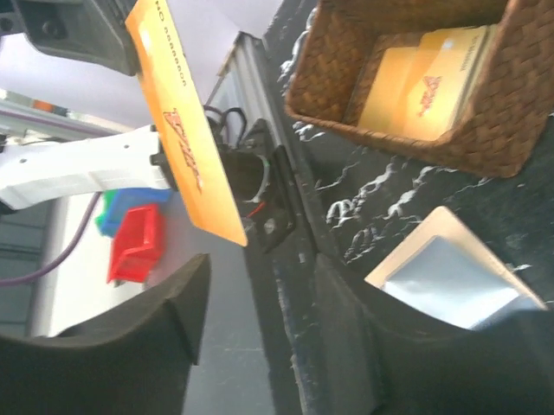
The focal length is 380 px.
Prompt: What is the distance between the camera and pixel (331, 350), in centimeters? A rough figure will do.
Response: Depth: 11 cm.

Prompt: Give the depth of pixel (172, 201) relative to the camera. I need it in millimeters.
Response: Approximately 836 mm.

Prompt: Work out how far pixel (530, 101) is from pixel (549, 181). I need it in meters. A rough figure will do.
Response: Somewhere around 0.05 m.

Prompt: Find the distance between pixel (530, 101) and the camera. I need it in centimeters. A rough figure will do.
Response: Maybe 22 cm.

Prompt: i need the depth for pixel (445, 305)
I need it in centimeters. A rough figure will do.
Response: Approximately 25 cm.

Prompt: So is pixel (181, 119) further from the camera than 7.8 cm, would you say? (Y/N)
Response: Y

